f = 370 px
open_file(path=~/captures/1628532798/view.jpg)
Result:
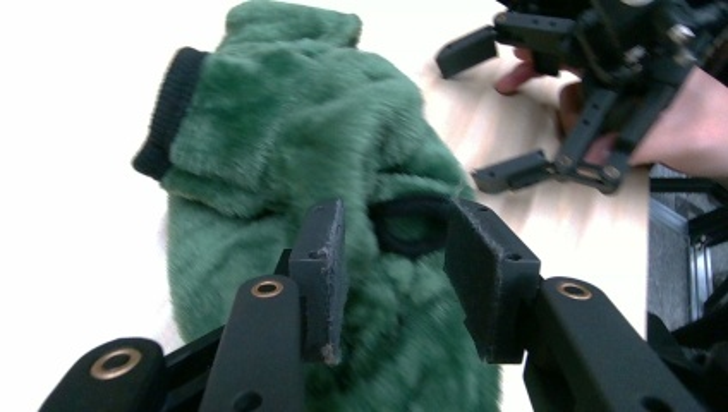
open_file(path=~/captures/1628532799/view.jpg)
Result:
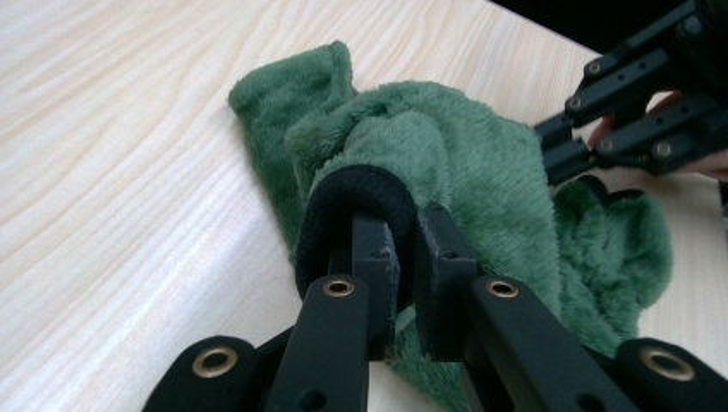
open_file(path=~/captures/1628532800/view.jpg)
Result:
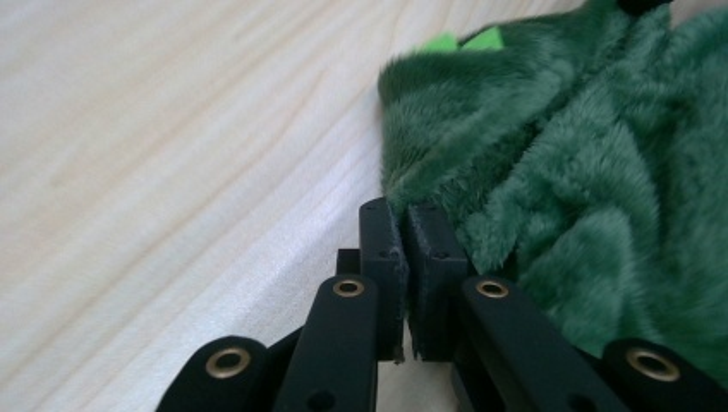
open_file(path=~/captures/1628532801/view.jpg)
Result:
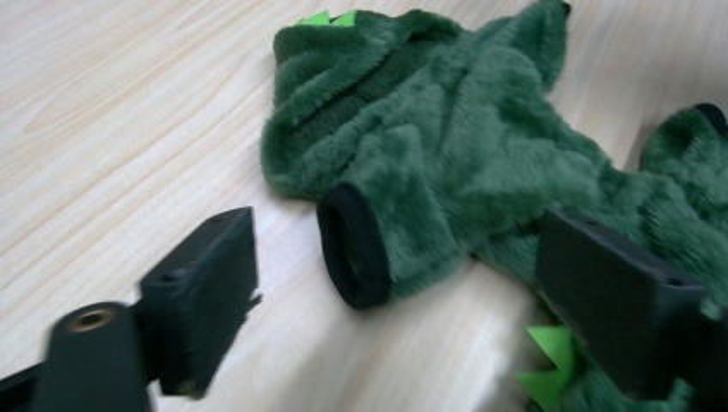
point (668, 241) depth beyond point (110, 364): 9.9 cm.
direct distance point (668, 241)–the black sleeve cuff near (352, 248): 12.9 cm.
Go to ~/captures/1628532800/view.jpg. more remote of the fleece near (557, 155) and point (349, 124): Point (349, 124).
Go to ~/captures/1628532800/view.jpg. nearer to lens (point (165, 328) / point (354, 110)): Point (165, 328).
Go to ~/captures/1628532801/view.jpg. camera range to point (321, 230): 14.9 cm.
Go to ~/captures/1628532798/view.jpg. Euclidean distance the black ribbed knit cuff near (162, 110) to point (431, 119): 16.4 cm.
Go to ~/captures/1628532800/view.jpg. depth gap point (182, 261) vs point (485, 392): 6.4 cm.
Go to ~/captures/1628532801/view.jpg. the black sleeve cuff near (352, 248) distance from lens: 14.9 cm.
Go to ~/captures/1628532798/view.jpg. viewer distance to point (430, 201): 14.1 cm.
